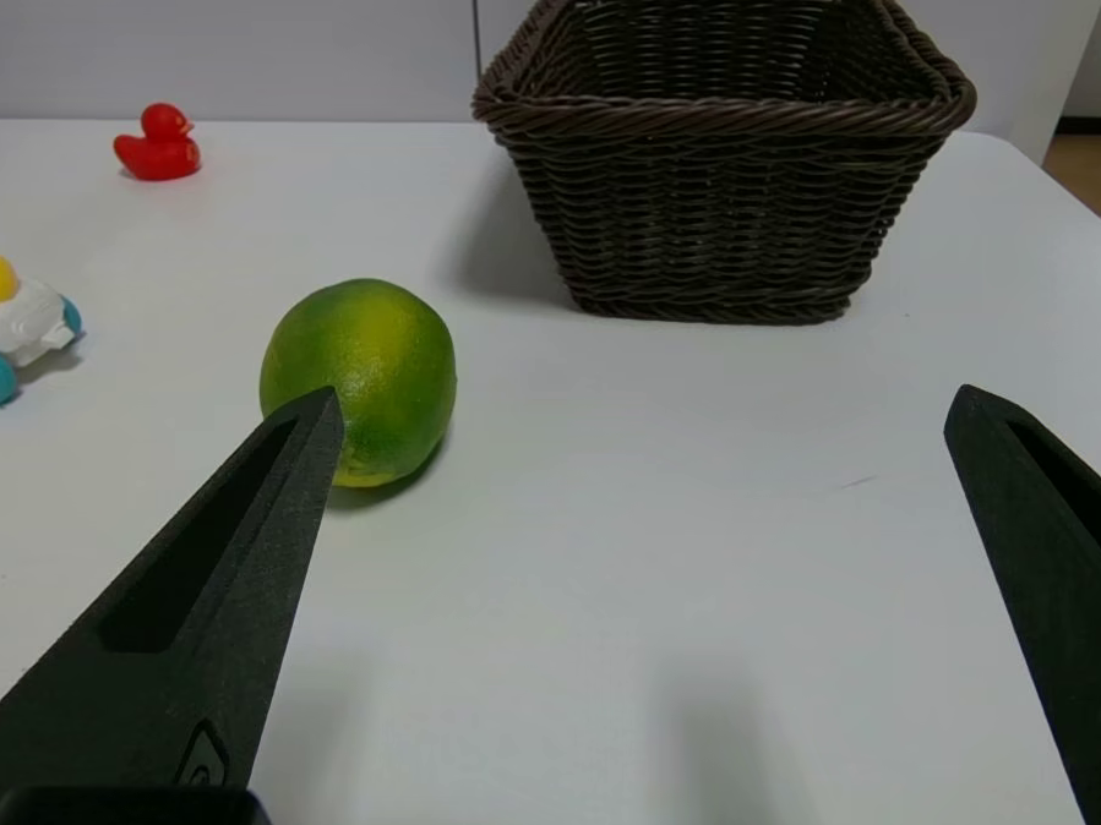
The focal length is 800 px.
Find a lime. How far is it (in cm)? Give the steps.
Location: (360, 381)
Opposite edges: (291, 308), (437, 449)
Span in pixels = sqrt((437 - 291)^2 + (449 - 308)^2) = 203 px
Real span: about 6.7 cm
Depth = focal length * real span / span in pixels = 800 * 6.7 / 203 = 26.4 cm
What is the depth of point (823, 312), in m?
0.374
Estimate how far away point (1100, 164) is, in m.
2.919
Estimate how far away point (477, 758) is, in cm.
20.4
